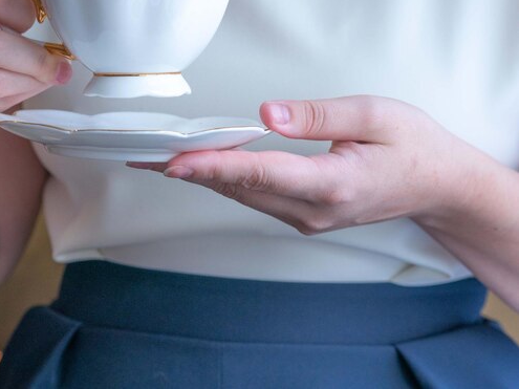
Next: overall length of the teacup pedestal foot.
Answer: 5.5 centimeters
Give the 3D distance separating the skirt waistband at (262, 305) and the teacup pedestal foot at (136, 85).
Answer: 20.2 centimeters
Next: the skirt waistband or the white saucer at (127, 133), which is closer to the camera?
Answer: the white saucer
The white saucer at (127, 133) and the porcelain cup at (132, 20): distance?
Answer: 8.5 centimeters
